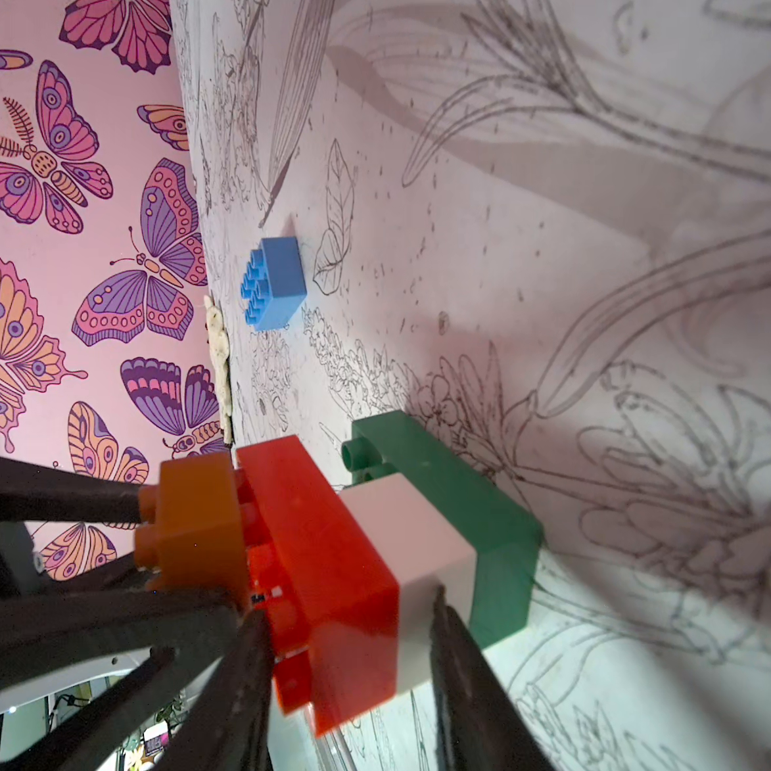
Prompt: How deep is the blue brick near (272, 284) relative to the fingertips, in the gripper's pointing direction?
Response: 6.5 inches or so.

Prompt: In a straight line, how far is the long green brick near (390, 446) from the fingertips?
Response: 2.1 inches in a straight line.

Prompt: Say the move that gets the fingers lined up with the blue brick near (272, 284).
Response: Translate 1.7 inches to the left and 1.0 inches up.

